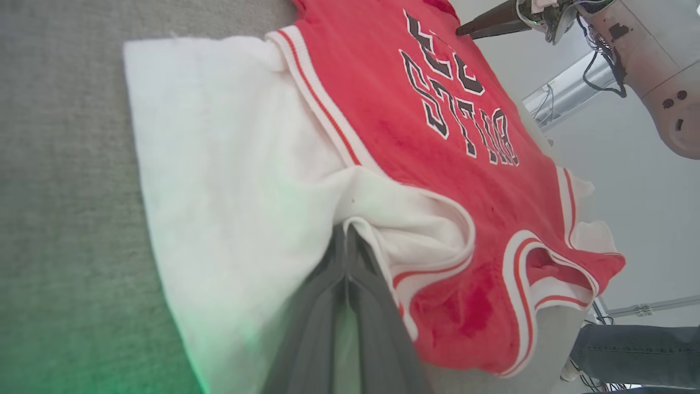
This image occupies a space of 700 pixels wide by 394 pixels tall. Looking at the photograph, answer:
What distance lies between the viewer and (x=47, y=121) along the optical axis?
6.5 cm

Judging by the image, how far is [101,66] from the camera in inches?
3.01

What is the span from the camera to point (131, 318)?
0.063m

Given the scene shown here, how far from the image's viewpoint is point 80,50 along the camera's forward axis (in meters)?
0.075

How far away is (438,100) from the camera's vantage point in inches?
7.95

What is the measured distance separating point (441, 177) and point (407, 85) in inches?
2.73

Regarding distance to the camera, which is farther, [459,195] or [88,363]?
[459,195]

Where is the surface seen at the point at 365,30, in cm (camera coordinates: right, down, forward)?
(1.1, -10.4, 17.5)

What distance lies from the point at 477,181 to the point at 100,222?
18.8 cm

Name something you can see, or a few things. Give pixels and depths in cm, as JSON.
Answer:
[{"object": "garment", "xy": [465, 180], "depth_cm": 17.2}]

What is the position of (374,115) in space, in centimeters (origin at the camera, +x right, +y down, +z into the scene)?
(1.3, -3.8, 14.0)

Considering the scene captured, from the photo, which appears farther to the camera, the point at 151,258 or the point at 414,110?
the point at 414,110

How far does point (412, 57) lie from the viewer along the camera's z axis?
0.672 ft

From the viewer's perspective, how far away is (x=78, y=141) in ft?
0.221

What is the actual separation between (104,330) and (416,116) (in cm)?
16.7

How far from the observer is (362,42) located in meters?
0.167
